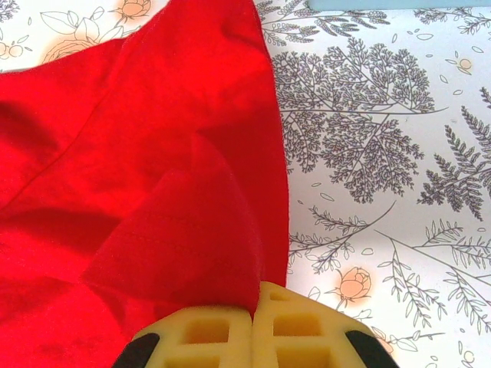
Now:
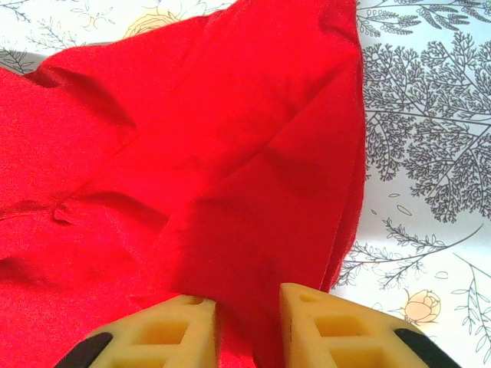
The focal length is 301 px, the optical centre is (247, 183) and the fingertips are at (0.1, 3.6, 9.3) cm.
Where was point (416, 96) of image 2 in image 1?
[323, 94]
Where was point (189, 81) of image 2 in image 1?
[109, 98]
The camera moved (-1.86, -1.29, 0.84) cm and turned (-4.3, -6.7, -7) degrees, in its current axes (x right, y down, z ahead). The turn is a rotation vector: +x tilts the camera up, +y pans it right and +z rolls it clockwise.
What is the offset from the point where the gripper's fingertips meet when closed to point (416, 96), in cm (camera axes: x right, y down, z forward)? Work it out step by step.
Same point in image 1: (323, 94)
Lens distortion: small
With the camera's turn undone = (323, 94) rotated by (4.3, 6.7, 7) degrees = (377, 78)
Parallax in x = 377 - 416 = -39 px
Pixels from centre = 377 - 247 = 130 px
Depth = (focal length * move right - pixels from centre * move ahead) / parallax = (301 * (-1.86) - 130 * 0.84) / (-39) = (-559.86 - 109.2) / (-39) = -669.06 / (-39) = 17.2 cm
Right of the camera: about 9.8 cm
Down from the camera: about -5.1 cm
From the fingertips = (right, down, depth) - fingertips = (9.8, -5.1, 17.2) - (0.1, 3.6, 9.3) = (9.7, -8.7, 7.9) cm
Is that point where the fingertips would close? no
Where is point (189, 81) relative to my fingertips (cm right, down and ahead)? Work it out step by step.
Same point in image 1: (109, 98)
Lens distortion: small
With the camera's turn undone = (109, 98) rotated by (4.3, 6.7, 7) degrees = (159, 63)
Parallax in x = 159 - 189 = -30 px
Pixels from centre = 159 - 247 = -88 px
Depth = (focal length * move right - pixels from centre * move ahead) / parallax = (301 * (-1.86) - (-88) * 0.84) / (-30) = (-559.86 - (-73.92)) / (-30) = -485.94 / (-30) = 16.2 cm
Right of the camera = (x - centre x) * depth / focal length = (189 - 247) * 16.2 / 301 = -3.1 cm
Down from the camera = (y - centre y) * depth / focal length = (81 - 183) * 16.2 / 301 = -5.5 cm
From the fingertips = (right, down, depth) - fingertips = (-3.1, -5.5, 16.2) - (0.1, 3.6, 9.3) = (-3.2, -9.1, 6.9) cm
Is that point where the fingertips would close? no
